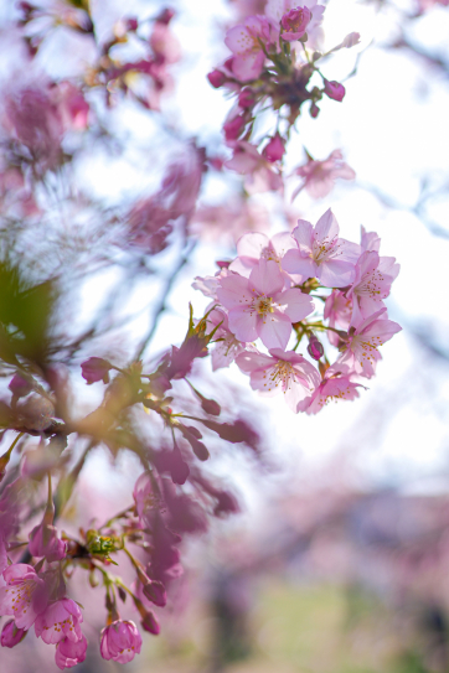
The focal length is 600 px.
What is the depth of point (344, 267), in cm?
21.9
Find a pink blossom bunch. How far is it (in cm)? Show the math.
Pixel: (290, 306)
Edges: (213, 366), (392, 259)
Span in pixels = sqrt((392 - 213)^2 + (366 - 259)^2) = 209 px
Real span ≈ 7.8 cm
Depth = focal length * real span / span in pixels = 600 * 7.8 / 209 = 22.4 cm
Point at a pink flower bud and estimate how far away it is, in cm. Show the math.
Pixel: (120, 641)
Edges: (108, 659), (133, 622)
Span in pixels = sqrt((133 - 108)^2 + (659 - 622)^2) = 45 px
Real span ≈ 1.7 cm
Depth = focal length * real span / span in pixels = 600 * 1.7 / 45 = 22.7 cm
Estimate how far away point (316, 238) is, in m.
0.22
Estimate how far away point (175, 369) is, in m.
0.21
